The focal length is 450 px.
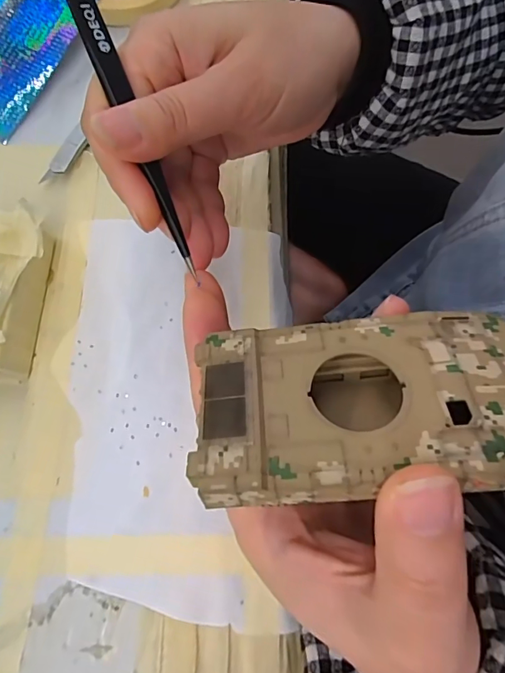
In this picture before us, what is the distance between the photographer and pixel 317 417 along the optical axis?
0.127 m

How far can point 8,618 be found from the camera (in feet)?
0.695

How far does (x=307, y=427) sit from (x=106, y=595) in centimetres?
14.7

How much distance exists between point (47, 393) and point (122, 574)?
8.9 centimetres

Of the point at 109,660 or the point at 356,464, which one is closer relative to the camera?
the point at 356,464

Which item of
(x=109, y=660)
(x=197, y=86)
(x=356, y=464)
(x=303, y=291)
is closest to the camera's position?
(x=356, y=464)

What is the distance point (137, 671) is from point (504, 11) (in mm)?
364

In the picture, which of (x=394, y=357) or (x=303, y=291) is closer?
(x=394, y=357)

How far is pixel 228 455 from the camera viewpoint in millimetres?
123

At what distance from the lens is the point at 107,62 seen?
0.460 ft

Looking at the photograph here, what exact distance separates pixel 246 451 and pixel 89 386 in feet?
0.437

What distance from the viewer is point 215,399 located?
0.437 ft

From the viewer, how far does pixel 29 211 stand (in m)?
0.211

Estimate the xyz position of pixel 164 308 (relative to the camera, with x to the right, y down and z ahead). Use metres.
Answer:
(-0.047, -0.017, 0.236)

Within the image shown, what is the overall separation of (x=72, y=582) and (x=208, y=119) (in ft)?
0.671

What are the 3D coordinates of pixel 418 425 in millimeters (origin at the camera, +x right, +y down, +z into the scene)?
(42, 21, 123)

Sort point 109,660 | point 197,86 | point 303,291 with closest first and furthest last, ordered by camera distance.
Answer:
1. point 197,86
2. point 109,660
3. point 303,291

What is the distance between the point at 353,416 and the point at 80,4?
0.164 meters

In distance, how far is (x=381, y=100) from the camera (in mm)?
199

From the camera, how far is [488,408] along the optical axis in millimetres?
124

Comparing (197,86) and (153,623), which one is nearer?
(197,86)

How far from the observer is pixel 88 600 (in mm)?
213

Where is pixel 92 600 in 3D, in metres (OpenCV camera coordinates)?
(-0.070, 0.112, 0.214)
